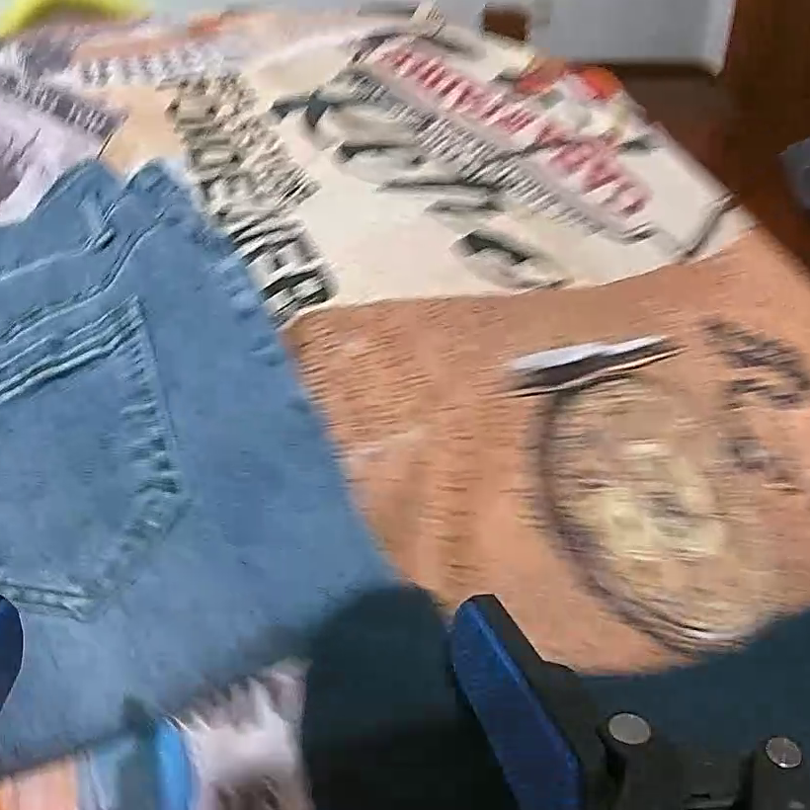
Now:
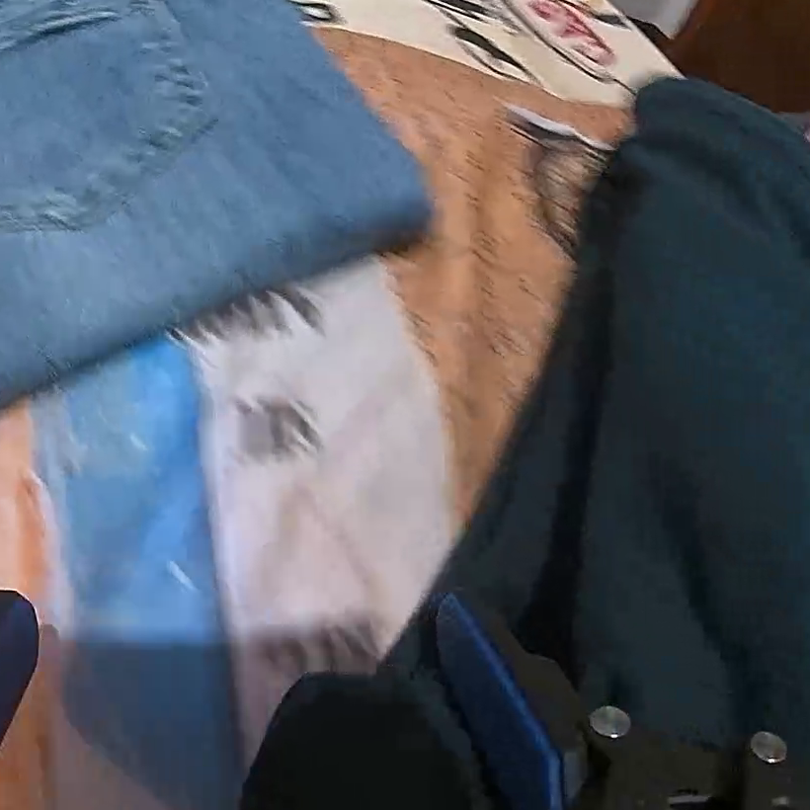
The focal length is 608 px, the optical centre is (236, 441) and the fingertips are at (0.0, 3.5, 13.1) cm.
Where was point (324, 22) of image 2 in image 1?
[313, 302]
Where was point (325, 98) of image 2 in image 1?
[284, 469]
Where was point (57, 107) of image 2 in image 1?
[62, 474]
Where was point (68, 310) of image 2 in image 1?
[83, 700]
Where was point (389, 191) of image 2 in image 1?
[340, 584]
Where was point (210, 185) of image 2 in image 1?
[185, 582]
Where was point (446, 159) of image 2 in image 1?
[422, 494]
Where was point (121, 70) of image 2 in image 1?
[108, 440]
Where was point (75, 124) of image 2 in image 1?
[77, 501]
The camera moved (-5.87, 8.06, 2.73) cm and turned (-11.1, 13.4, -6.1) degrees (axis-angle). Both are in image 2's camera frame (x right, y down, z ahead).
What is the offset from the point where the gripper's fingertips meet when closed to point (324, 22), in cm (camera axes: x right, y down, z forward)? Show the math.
Match in image 1: (313, 302)
Lens distortion: too large to triangulate
Depth by eye: about 23.7 cm
Right of the camera: about 4.2 cm
Down from the camera: about -20.0 cm
Offset = (right, down, depth) - fingertips = (4.2, -20.0, 23.7) - (0.0, 3.5, 13.1) = (4.2, -23.5, 10.6) cm
Between the fingers? no
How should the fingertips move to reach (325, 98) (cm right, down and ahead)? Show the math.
Match in image 1: (284, 469)
Lens distortion: too large to triangulate
Depth by eye: about 17.3 cm
Right of the camera: about 2.9 cm
Down from the camera: about -11.1 cm
Offset = (right, down, depth) - fingertips = (2.9, -11.1, 17.3) - (0.0, 3.5, 13.1) = (2.9, -14.6, 4.2) cm
Between the fingers? no
